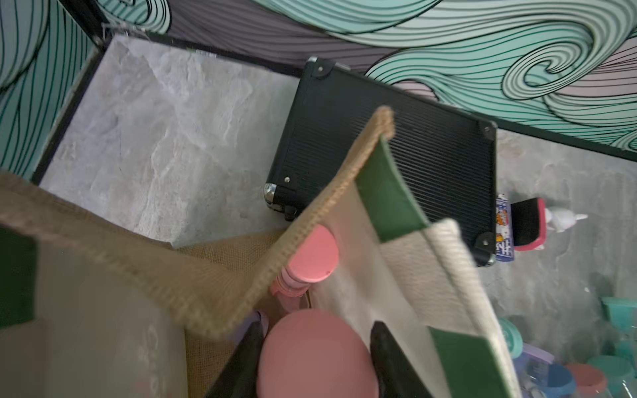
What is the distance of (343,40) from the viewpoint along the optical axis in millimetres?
350

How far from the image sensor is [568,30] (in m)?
0.30

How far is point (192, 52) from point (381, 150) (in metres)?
0.42

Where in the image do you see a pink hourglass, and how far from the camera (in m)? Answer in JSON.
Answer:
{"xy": [311, 358], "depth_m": 0.074}

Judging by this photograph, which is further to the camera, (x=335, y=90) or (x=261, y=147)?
(x=261, y=147)

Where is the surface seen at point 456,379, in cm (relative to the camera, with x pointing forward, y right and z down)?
(9.3, 5.9, 6.9)

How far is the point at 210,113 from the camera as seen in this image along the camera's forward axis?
0.33m

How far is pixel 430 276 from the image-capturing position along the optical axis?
8.8 centimetres

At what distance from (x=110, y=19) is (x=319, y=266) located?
502 millimetres

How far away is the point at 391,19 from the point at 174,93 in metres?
0.33

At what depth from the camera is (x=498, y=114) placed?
43.8cm

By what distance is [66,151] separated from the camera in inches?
11.41

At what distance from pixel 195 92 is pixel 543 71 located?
1.793ft

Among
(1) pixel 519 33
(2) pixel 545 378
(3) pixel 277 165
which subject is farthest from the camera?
(1) pixel 519 33

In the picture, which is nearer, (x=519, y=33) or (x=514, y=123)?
(x=519, y=33)

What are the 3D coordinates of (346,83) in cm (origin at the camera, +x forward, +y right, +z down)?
(31.1, 4.5, -15.7)

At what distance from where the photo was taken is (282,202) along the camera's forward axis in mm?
261

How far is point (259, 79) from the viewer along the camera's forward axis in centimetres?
36.2
